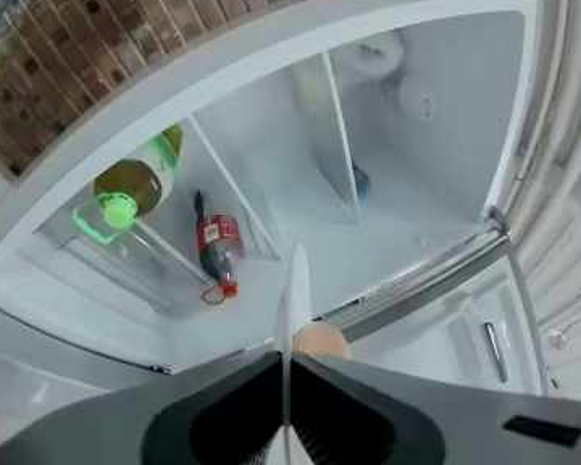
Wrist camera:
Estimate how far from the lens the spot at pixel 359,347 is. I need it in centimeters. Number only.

41.5

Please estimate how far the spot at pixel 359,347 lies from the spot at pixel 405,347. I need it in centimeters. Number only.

9.0

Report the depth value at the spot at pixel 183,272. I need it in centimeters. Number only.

49.2

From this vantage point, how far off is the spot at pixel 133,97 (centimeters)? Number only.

14.3

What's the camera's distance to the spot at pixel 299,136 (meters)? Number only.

0.668

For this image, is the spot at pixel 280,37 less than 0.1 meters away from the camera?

Nope

